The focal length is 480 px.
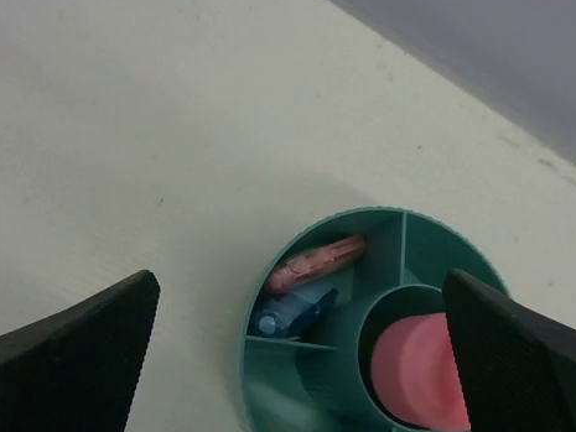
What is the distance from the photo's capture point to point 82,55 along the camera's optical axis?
1.097 feet

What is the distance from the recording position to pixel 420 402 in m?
0.17

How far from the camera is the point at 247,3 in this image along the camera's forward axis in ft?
1.24

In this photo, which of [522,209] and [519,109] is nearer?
[522,209]

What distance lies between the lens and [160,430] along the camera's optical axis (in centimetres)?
27.5

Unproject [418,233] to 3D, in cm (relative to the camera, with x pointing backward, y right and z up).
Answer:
(-25.4, 7.0, -0.9)

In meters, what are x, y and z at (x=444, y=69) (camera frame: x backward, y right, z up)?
(-0.414, 0.136, 0.127)

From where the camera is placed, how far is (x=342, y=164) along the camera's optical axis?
1.164ft

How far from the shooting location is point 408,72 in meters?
0.40

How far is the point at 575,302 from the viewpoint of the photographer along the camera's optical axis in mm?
366

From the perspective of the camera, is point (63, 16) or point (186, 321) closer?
point (186, 321)

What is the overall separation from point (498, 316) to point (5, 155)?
300mm

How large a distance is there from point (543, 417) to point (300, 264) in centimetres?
16.2

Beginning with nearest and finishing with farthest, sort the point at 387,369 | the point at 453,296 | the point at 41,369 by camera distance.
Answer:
1. the point at 41,369
2. the point at 453,296
3. the point at 387,369

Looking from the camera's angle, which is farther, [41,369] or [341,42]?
[341,42]

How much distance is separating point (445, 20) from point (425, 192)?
0.15 meters

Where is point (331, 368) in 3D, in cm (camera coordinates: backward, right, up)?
(-21.6, 2.0, -6.9)

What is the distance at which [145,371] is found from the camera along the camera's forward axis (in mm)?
282

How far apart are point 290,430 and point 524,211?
0.25 m

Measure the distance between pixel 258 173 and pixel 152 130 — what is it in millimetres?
75

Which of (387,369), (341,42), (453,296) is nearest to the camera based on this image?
(453,296)

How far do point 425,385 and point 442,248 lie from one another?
0.11 metres

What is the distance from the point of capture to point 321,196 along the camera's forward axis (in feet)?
1.12
